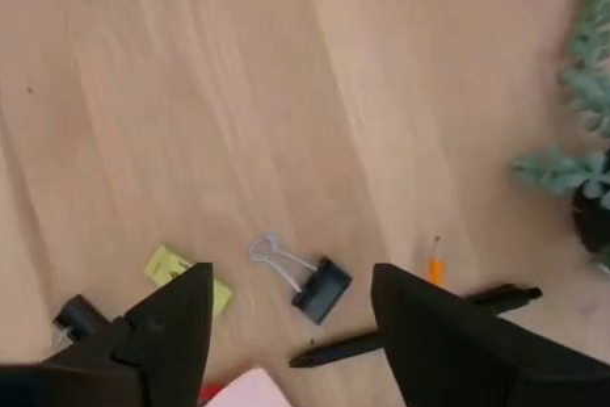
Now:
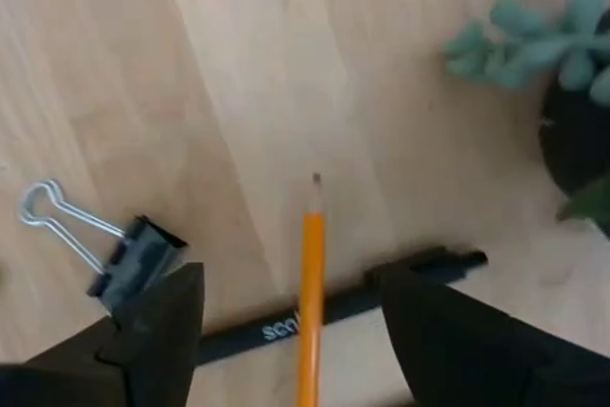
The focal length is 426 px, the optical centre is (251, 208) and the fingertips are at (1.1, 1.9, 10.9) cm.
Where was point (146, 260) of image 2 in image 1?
[330, 286]
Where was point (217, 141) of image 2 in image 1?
[372, 213]
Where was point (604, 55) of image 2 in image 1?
[607, 184]
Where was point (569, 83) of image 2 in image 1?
[589, 195]
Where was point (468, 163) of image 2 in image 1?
[528, 232]
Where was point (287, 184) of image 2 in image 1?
[416, 241]
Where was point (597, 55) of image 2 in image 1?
[603, 183]
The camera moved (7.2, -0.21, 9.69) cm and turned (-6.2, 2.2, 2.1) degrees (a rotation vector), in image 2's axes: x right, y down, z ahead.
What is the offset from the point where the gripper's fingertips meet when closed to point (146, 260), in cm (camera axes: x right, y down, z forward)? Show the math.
Match in image 1: (330, 286)
Lens distortion: small
Corrected for the turn = (330, 286) rotated by (6.2, -2.2, -2.1) degrees = (314, 236)
Shift in x = 314 - 146 = 168 px
Pixels from centre = 314 - 251 = 63 px
Depth = (focal length * move right - pixels from centre * move ahead) / shift = (426 * 7.2 - 63 * 9.69) / 168 = (3067.2 - 610.47) / 168 = 2456.73 / 168 = 14.6 cm
Right of the camera = (x - centre x) * depth / focal length = (146 - 251) * 14.6 / 426 = -3.6 cm
Down from the camera = (y - centre y) * depth / focal length = (260 - 208) * 14.6 / 426 = 1.8 cm
From the fingertips = (right, down, depth) - fingertips = (-3.6, 1.8, 14.6) - (1.1, 1.9, 10.9) = (-4.7, -0.1, 3.7) cm
Between the fingers? no
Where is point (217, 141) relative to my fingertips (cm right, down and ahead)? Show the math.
Match in image 1: (372, 213)
Lens distortion: small
Corrected for the turn = (372, 213) rotated by (6.2, -2.2, -2.1) degrees = (354, 163)
Shift in x = 354 - 217 = 137 px
Pixels from centre = 354 - 251 = 103 px
Depth = (focal length * move right - pixels from centre * move ahead) / shift = (426 * 7.2 - 103 * 9.69) / 137 = (3067.2 - 998.07) / 137 = 2069.13 / 137 = 15.1 cm
Right of the camera = (x - centre x) * depth / focal length = (217 - 251) * 15.1 / 426 = -1.2 cm
Down from the camera = (y - centre y) * depth / focal length = (141 - 208) * 15.1 / 426 = -2.4 cm
From the fingertips = (right, down, depth) - fingertips = (-1.2, -2.4, 15.1) - (1.1, 1.9, 10.9) = (-2.3, -4.3, 4.2) cm
Between the fingers? no
